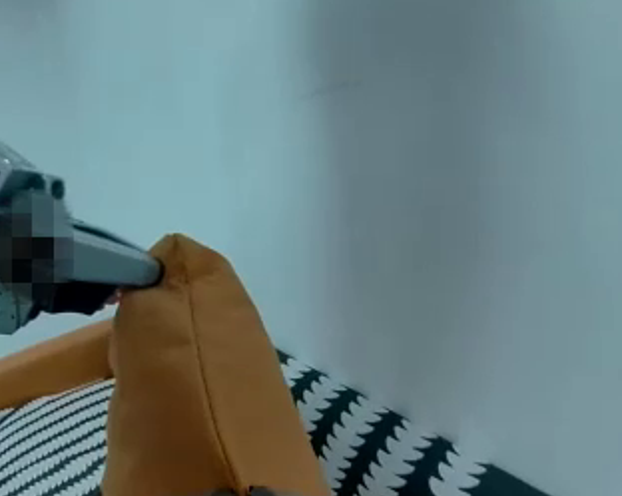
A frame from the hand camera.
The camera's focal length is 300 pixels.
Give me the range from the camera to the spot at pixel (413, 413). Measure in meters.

0.329 meters

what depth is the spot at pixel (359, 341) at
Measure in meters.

0.375 meters

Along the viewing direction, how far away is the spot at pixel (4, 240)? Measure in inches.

5.6 inches

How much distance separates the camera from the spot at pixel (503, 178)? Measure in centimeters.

24.7 centimeters

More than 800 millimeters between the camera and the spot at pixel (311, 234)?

no

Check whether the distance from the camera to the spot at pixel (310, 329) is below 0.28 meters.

no

